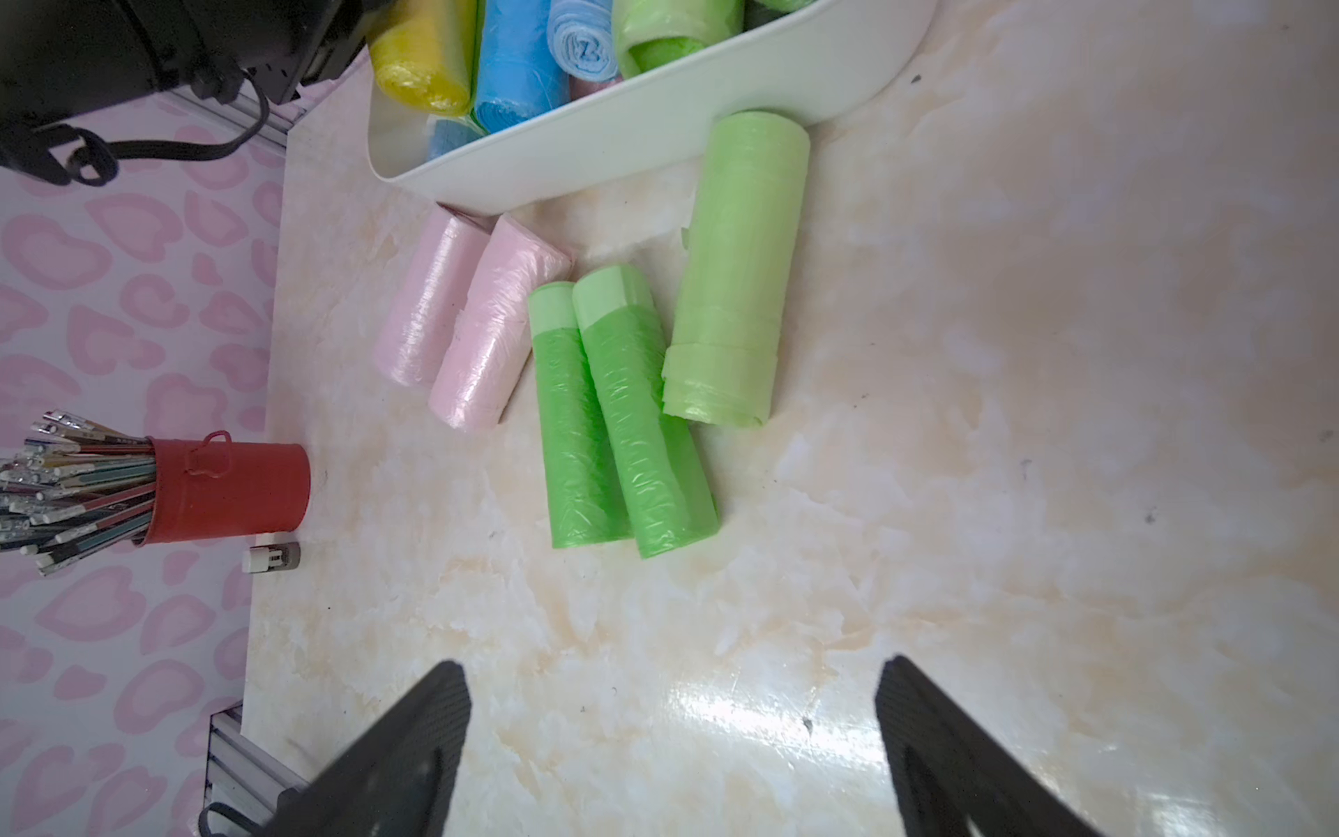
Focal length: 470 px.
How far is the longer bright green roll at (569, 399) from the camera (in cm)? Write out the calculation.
Real span ≈ 14.5 cm
Edges: (551, 283), (593, 543)
Span in the image = √((593 - 551)² + (543 - 283)²) = 263 px
Depth = focal length · real span / span in the image = 470 · 14.5 / 263 = 25.9 cm
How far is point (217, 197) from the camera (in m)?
0.616
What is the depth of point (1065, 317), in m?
0.186
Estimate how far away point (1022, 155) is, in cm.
19.7
